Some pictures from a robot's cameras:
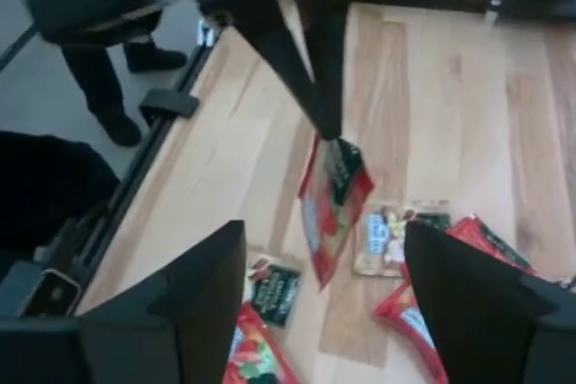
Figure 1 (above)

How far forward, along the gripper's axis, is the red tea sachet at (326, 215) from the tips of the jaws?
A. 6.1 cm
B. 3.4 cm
A.
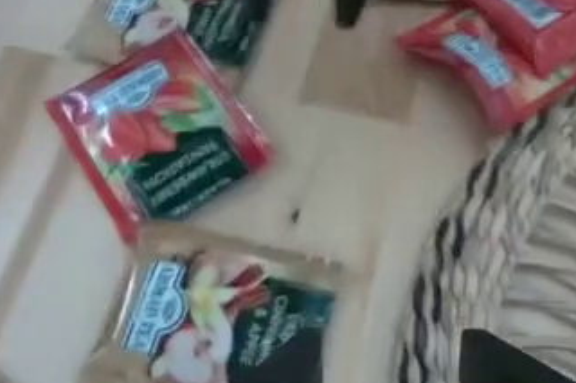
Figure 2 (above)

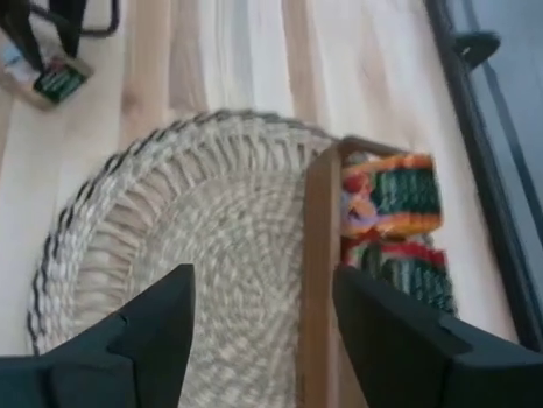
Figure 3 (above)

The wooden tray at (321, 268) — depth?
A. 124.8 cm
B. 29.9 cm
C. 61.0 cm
B.
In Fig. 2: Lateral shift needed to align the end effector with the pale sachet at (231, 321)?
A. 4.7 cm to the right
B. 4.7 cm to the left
B.
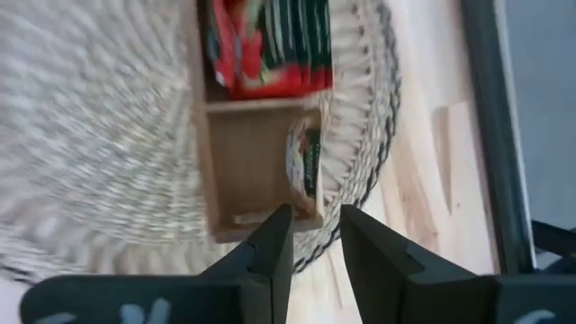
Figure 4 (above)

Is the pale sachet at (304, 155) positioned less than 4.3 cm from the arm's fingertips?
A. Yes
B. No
B.
